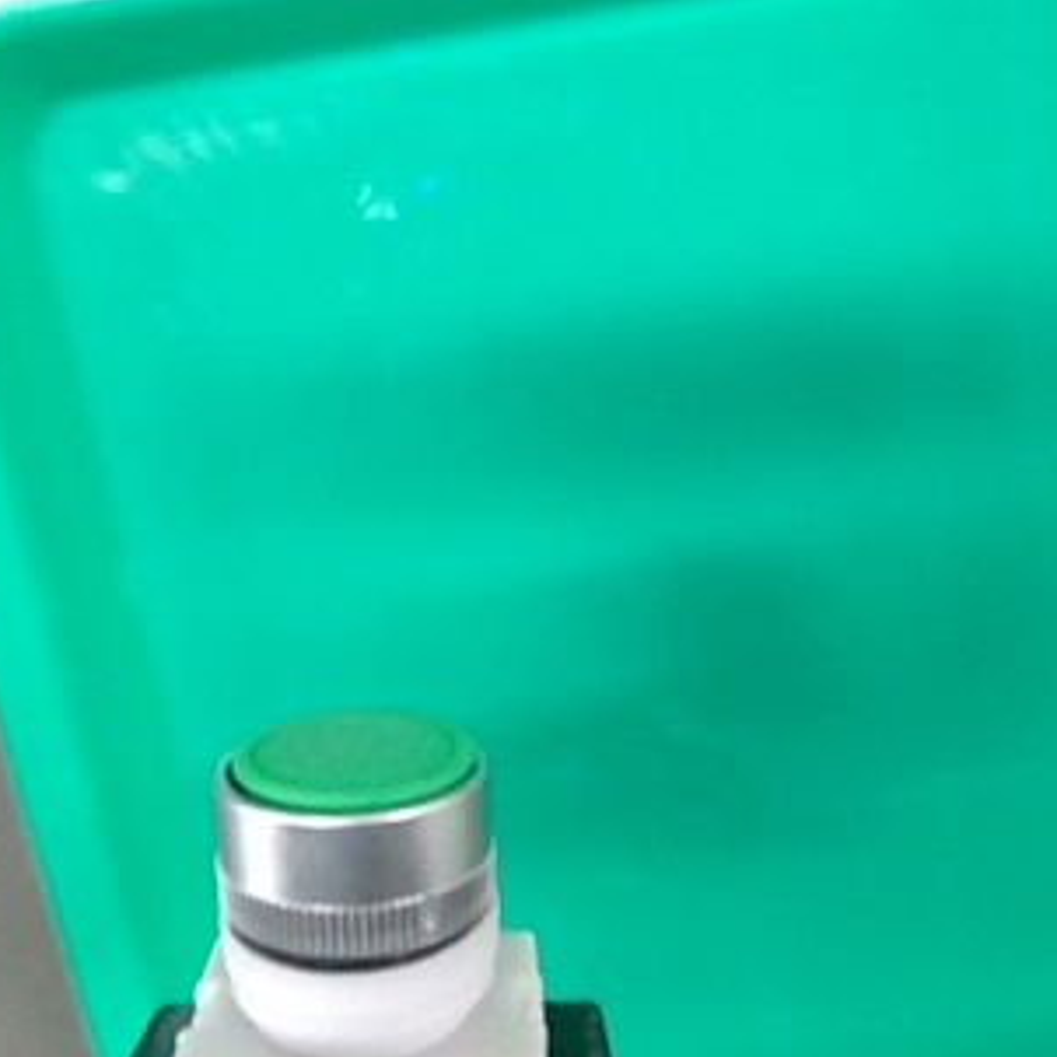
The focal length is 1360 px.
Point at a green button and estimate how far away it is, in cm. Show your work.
Pixel: (351, 761)
Edge pixels: (232, 776), (479, 749)
Apparent size = √((479 − 232)² + (776 − 749)²) = 248 px
Real size ≈ 2.6 cm
Depth = focal length × real size ÷ apparent size = 1360 × 2.6 ÷ 248 = 14.3 cm
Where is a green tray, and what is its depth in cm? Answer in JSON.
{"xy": [729, 313], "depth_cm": 26.9}
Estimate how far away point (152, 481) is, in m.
0.279
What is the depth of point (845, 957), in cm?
31.9
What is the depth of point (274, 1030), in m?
0.138
